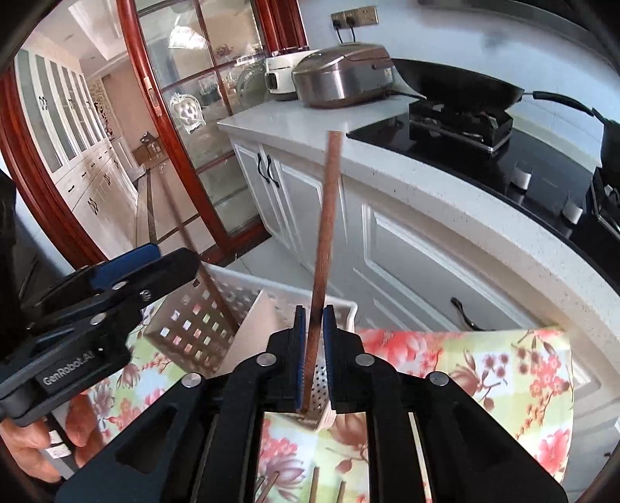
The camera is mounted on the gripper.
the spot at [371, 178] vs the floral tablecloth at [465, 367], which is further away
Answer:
Of the two, the spot at [371, 178] and the floral tablecloth at [465, 367], the farther is the spot at [371, 178].
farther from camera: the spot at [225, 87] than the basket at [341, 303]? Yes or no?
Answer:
yes
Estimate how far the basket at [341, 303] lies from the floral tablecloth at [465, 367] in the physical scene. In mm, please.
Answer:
The direct distance between the floral tablecloth at [465, 367] and the basket at [341, 303] works out to 202 millimetres.
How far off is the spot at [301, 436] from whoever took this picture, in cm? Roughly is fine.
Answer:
Along the camera's viewing axis, the spot at [301, 436] is 20 centimetres out.
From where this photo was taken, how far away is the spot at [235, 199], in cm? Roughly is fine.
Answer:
The estimated depth of the spot at [235, 199] from the camera is 137 centimetres.
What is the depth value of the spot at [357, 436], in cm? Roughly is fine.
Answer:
Along the camera's viewing axis, the spot at [357, 436] is 19 centimetres out.
